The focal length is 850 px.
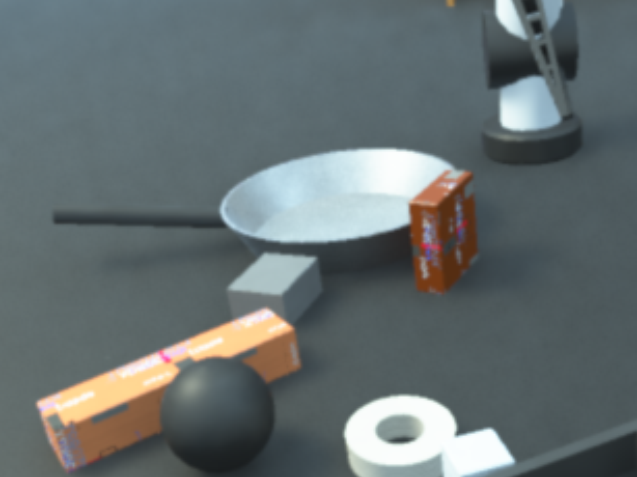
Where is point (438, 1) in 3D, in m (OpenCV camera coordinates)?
(0.280, -0.554, 1.994)

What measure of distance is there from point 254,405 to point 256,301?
0.625 feet

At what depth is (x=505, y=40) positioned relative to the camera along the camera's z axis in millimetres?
922

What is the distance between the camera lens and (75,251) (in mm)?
917

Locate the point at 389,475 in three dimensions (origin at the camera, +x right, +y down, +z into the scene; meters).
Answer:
(0.042, 0.142, 0.508)

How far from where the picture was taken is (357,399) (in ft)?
1.970

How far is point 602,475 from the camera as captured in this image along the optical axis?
0.488m

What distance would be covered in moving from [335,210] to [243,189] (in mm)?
100

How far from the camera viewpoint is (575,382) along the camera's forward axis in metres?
0.584

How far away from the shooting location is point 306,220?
2.943ft

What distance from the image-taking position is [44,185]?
3.752ft

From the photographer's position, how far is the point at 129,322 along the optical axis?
2.467ft

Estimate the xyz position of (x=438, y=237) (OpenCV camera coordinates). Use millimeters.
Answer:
(98, -1, 697)

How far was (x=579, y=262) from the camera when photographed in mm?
740
